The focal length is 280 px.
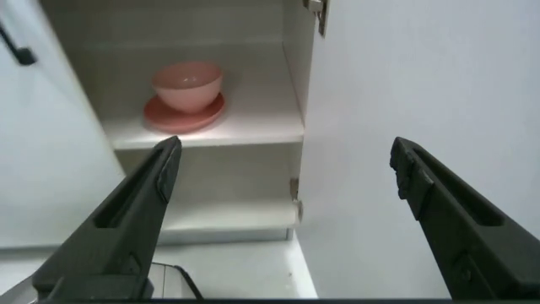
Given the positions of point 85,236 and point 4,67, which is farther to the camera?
point 4,67

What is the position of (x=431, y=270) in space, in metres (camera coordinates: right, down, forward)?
(0.140, 0.103, 0.234)

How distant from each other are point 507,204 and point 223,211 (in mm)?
628

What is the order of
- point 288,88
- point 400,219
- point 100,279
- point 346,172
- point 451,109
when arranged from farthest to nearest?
point 288,88, point 346,172, point 400,219, point 451,109, point 100,279

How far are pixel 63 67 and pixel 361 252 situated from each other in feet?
1.592

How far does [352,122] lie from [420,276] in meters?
0.172

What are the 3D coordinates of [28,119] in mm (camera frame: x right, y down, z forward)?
(-376, -49, 422)

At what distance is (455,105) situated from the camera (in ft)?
0.593

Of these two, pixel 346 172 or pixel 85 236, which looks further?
pixel 346 172

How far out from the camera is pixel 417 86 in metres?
0.211

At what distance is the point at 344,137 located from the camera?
1.150 feet

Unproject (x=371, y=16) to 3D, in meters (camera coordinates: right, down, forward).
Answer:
(0.094, -0.124, 0.251)

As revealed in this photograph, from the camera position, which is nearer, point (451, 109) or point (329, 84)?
point (451, 109)

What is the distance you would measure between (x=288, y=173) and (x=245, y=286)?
0.316 metres

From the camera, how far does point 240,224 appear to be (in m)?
0.695

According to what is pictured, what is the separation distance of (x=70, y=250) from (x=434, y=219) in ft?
0.353

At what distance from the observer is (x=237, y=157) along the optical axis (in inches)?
32.32

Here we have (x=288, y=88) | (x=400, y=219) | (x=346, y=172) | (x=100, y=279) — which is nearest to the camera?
(x=100, y=279)

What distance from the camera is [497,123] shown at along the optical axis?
15.5 centimetres

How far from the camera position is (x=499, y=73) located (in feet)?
0.488

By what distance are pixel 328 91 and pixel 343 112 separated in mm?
49

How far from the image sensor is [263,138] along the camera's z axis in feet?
1.675

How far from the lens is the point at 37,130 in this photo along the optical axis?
0.437 m
